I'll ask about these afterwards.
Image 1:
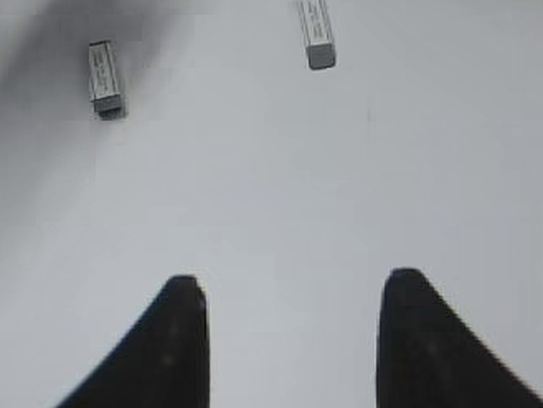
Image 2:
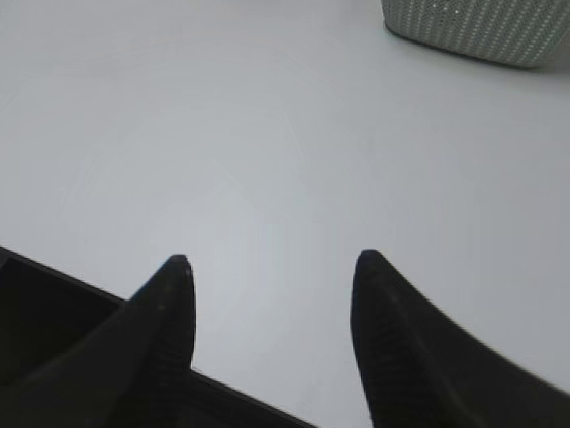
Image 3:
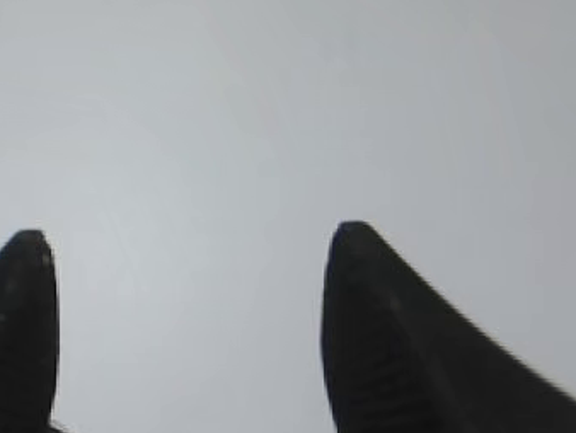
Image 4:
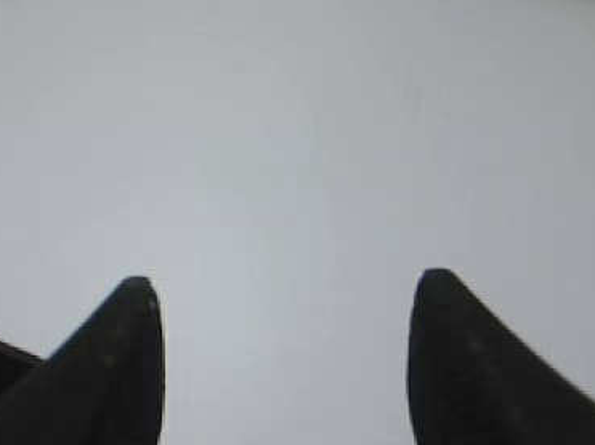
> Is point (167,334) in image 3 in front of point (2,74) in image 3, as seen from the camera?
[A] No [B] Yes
B
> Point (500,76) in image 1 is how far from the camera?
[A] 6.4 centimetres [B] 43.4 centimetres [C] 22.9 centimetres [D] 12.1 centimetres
B
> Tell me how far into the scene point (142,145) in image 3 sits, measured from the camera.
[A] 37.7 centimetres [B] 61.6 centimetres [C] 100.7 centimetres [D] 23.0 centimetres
A
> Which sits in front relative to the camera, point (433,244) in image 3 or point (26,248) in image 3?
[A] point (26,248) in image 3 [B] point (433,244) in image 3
A
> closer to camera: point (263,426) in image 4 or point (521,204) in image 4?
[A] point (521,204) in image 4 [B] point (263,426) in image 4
B
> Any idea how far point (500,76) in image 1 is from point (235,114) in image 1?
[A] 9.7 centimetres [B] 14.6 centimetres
B
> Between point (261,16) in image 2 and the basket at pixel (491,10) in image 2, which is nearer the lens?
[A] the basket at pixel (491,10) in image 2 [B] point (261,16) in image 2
A
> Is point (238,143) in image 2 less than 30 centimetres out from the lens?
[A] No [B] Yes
A
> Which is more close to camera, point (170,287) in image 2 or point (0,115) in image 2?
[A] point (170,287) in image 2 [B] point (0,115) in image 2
A
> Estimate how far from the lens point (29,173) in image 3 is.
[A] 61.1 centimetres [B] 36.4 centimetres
B
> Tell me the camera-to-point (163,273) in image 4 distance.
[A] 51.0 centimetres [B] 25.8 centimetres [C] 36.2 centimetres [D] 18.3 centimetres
C
